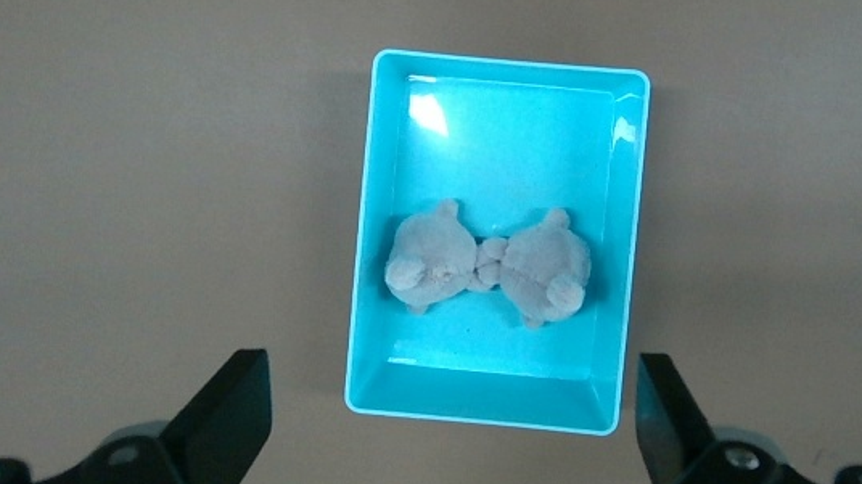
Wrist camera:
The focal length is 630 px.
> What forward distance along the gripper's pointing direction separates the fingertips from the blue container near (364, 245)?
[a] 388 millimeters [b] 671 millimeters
[a]
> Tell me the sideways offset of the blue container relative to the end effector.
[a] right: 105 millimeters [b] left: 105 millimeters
[b]
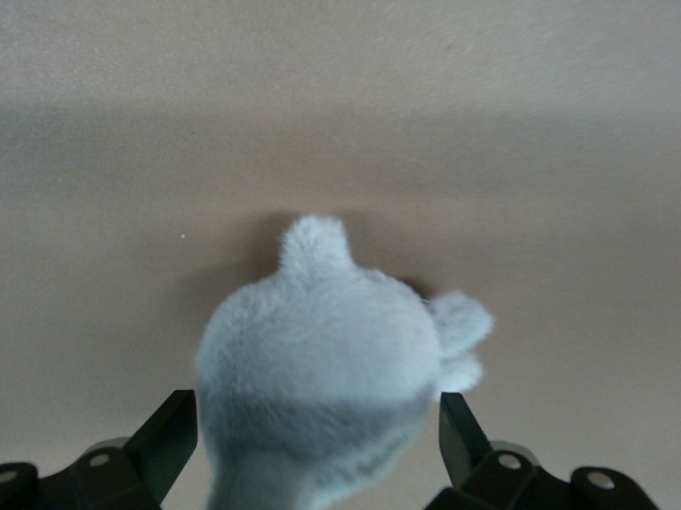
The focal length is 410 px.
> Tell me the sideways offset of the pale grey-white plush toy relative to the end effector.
Right: 3 millimeters
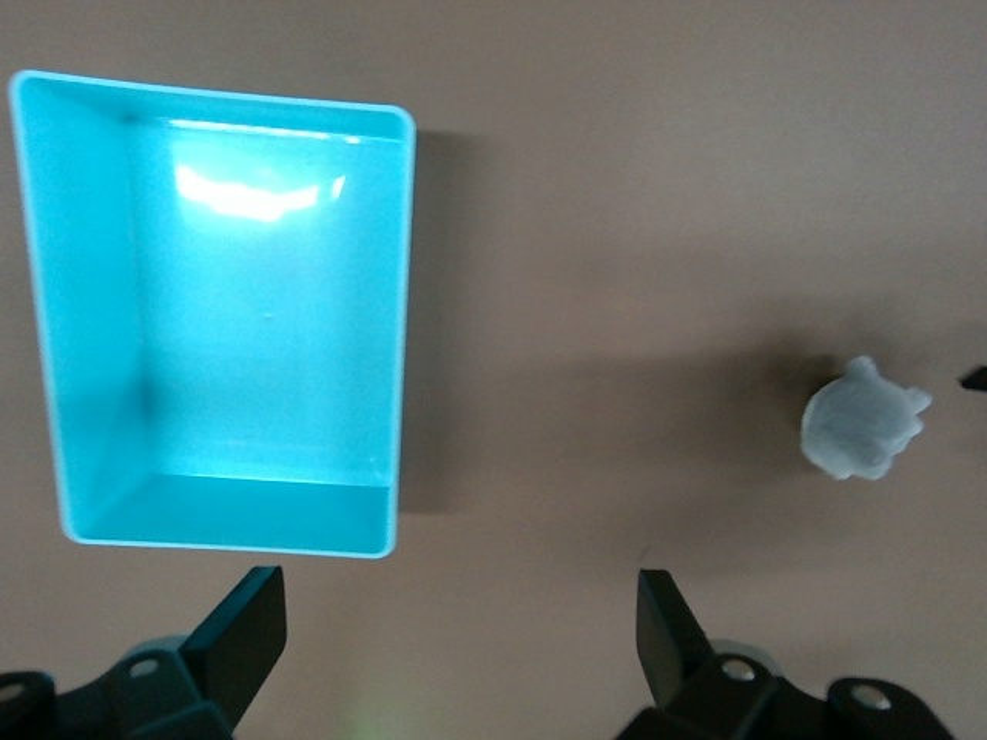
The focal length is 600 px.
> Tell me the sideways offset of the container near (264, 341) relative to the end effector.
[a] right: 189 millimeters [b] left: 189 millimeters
[b]
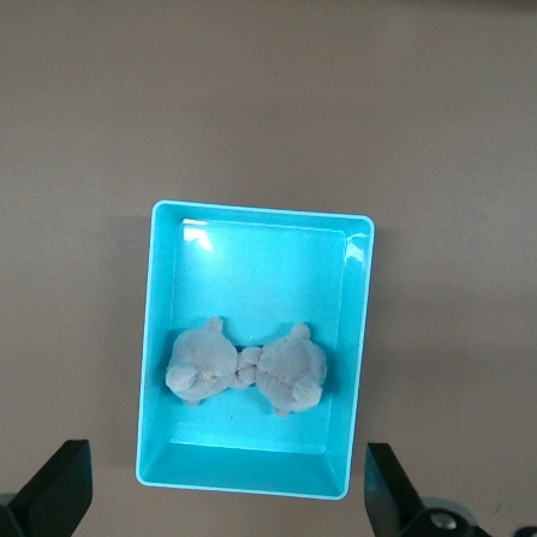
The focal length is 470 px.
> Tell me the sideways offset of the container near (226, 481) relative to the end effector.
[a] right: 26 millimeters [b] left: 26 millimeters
[b]
